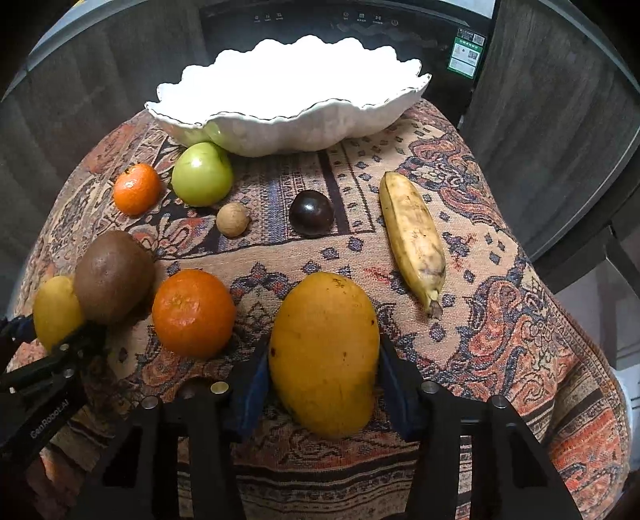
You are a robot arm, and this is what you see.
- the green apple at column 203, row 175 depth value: 14.1 cm
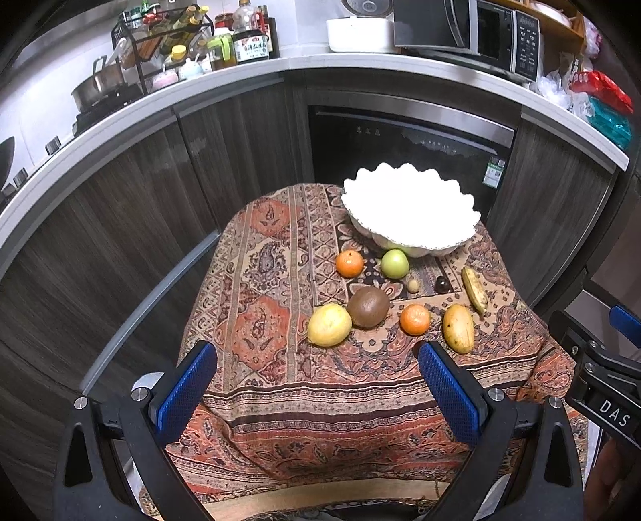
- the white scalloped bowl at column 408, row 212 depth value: 51.1 cm
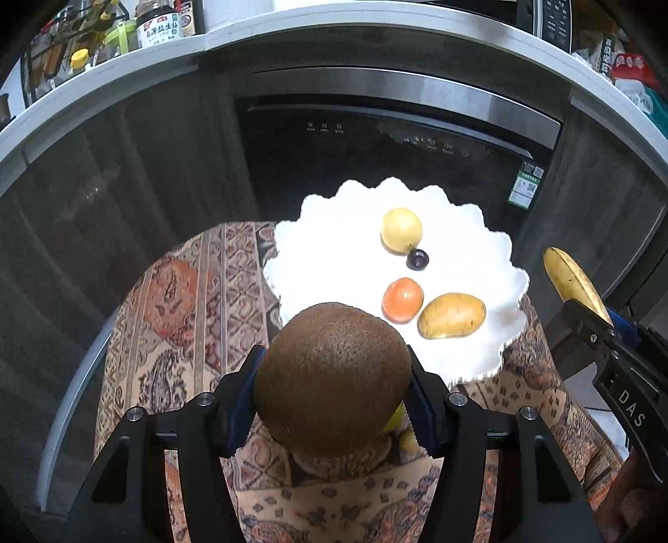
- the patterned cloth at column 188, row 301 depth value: 30.4 cm
